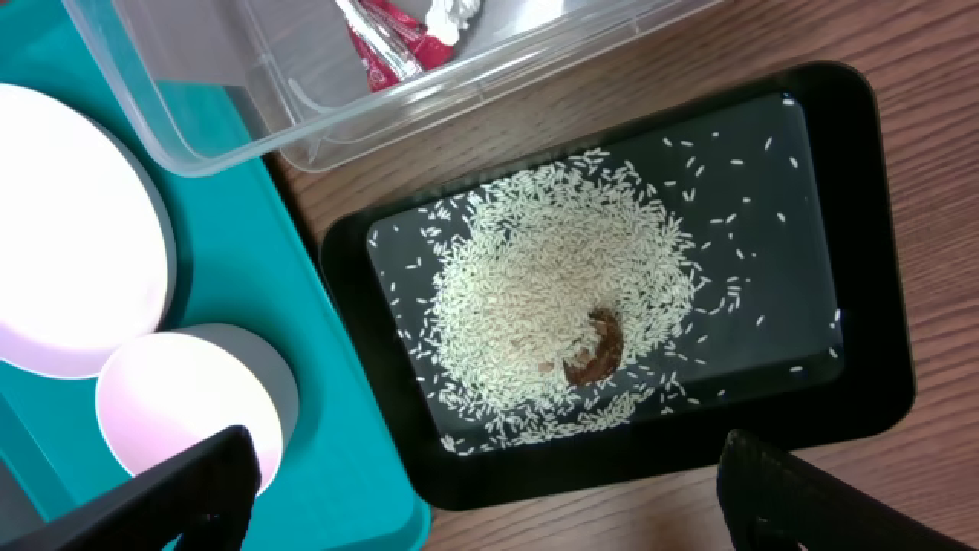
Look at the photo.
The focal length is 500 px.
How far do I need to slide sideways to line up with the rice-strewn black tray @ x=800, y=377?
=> 0.183 meters to the right
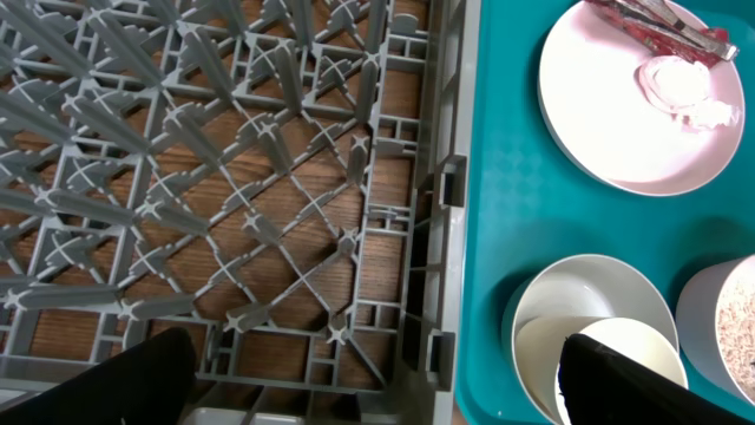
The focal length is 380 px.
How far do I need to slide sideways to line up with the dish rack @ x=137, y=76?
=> 0.169 meters to the left
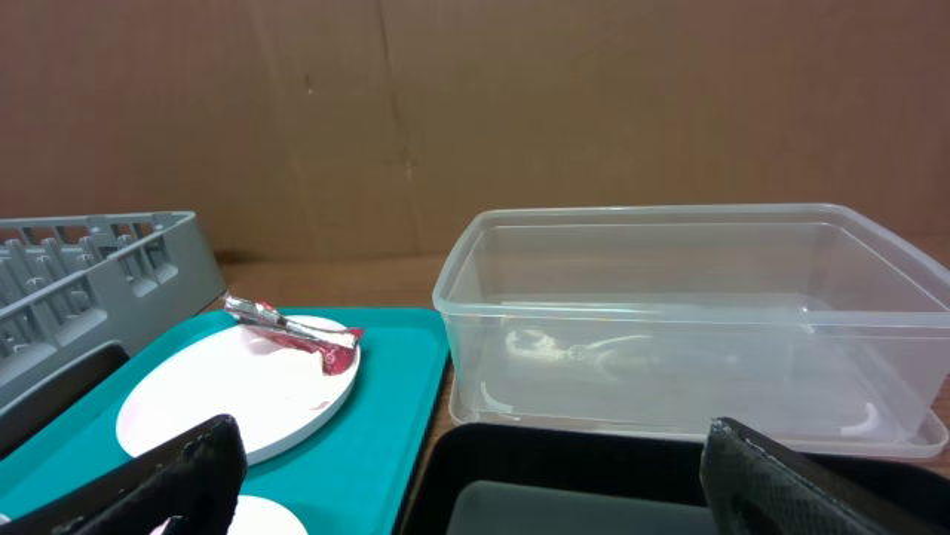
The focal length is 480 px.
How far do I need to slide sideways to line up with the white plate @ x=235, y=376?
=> 0.213 meters to the left
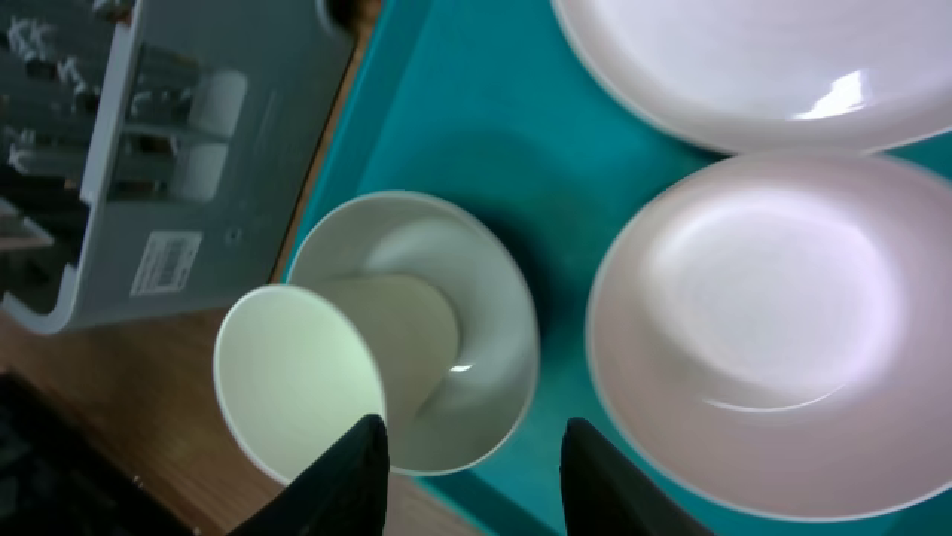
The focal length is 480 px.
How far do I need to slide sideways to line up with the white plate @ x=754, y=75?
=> 0.106 meters to the right
